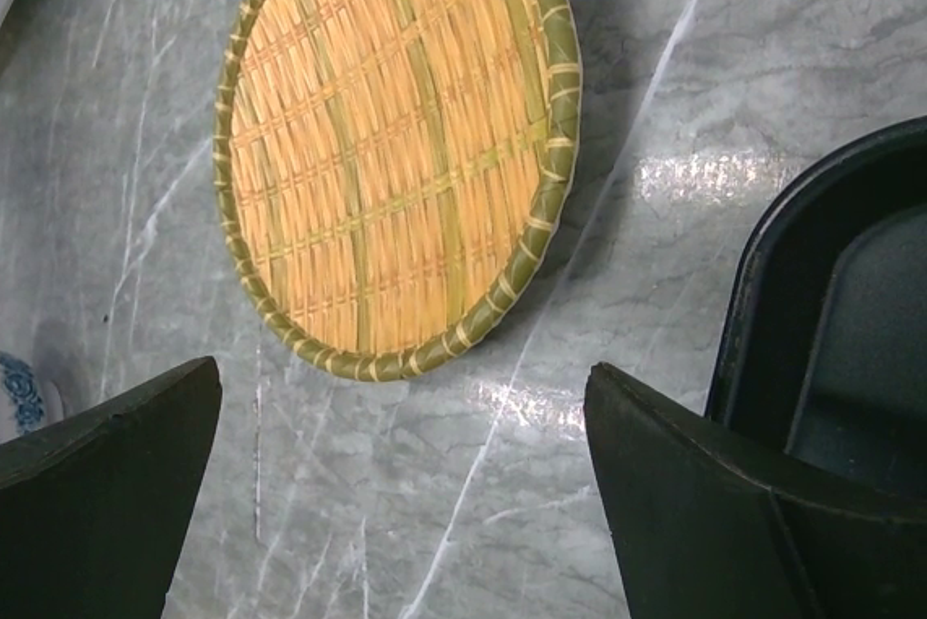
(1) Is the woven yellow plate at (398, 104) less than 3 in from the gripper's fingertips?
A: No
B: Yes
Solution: A
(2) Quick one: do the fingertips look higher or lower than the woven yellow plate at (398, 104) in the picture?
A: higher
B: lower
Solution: B
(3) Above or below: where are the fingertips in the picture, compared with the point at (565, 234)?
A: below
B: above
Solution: A
